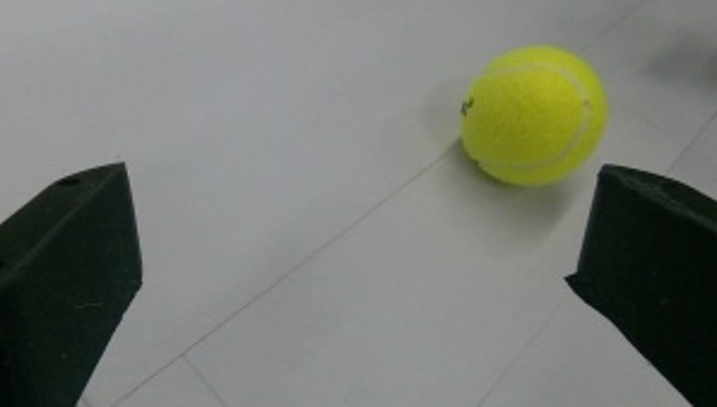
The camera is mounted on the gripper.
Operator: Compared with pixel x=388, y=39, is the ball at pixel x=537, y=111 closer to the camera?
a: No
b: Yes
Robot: b
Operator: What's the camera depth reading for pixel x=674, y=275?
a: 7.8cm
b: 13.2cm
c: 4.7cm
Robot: a
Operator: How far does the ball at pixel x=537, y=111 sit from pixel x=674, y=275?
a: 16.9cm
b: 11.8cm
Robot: a
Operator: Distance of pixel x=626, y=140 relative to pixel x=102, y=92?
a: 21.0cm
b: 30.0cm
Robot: b
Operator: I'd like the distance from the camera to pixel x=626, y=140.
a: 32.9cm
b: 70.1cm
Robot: a
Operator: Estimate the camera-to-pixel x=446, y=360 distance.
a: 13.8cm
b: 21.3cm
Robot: b
